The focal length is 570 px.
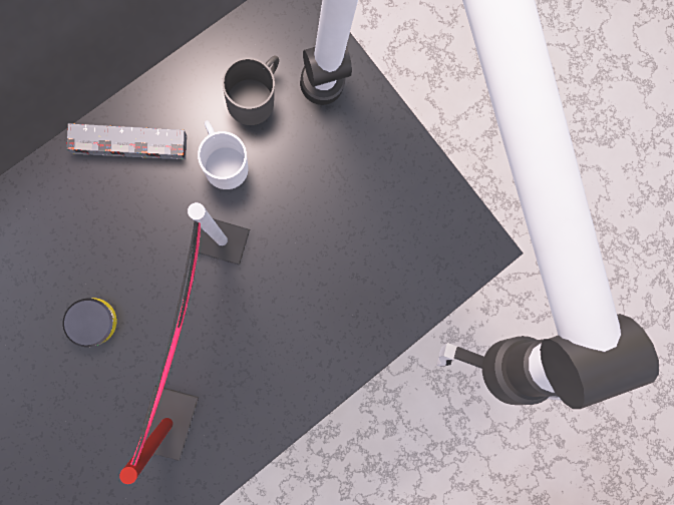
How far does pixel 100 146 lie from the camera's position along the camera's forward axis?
3.274ft

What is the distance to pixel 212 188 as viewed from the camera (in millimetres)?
1054

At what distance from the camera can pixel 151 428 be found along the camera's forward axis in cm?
99.8

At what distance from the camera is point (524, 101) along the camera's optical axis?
43.3 centimetres

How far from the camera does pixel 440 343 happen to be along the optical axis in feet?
6.374

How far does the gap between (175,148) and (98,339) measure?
1.183 ft

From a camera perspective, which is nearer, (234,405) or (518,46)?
(518,46)

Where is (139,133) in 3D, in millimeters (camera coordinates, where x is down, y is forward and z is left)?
(-212, 1008, 353)

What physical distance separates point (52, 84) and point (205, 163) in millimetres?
461

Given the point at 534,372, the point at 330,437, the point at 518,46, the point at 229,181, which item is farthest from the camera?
the point at 330,437

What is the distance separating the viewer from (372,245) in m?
1.084

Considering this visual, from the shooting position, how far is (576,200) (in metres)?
0.450

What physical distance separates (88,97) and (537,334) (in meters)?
1.574

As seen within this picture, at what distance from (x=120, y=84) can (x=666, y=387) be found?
2.008m

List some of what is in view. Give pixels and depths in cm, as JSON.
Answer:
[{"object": "mug", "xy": [250, 89], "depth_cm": 107.1}, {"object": "can", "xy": [89, 322], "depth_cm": 97.7}, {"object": "box", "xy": [126, 141], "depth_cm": 100.4}]

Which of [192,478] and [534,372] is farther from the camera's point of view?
[192,478]

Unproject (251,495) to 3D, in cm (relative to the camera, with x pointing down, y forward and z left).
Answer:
(78.4, 183.2, 27.8)

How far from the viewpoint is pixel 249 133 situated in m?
1.069
